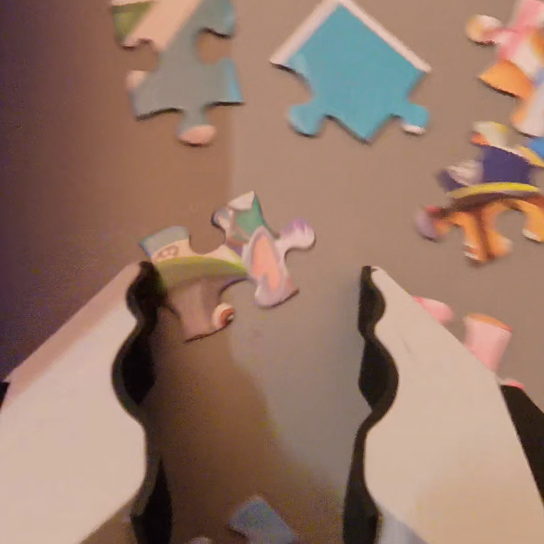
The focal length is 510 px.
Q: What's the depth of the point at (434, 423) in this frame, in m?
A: 0.082 m
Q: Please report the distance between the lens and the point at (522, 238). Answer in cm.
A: 16.6 cm
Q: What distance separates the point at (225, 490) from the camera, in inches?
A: 5.6 in
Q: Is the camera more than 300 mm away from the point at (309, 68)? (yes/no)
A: no
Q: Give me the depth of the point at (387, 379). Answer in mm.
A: 97 mm
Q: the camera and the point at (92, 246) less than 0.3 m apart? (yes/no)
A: yes
